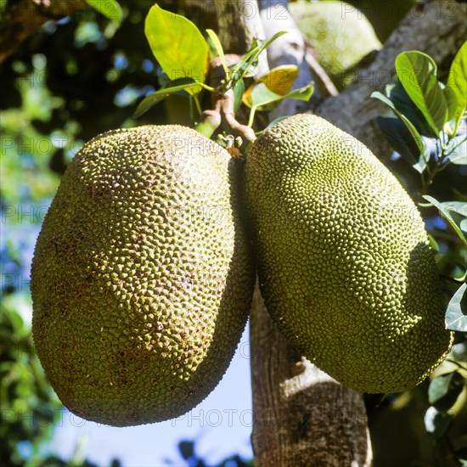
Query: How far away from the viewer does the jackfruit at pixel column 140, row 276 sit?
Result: That's 1064 mm.
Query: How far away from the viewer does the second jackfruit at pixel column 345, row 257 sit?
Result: That's 1096 mm.
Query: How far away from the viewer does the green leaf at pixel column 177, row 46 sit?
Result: That's 1263 mm.
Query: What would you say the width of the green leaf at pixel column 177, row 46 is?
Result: Looks like 66 mm.
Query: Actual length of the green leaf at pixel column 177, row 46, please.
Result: About 117 mm.
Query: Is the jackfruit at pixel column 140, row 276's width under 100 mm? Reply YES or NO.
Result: NO
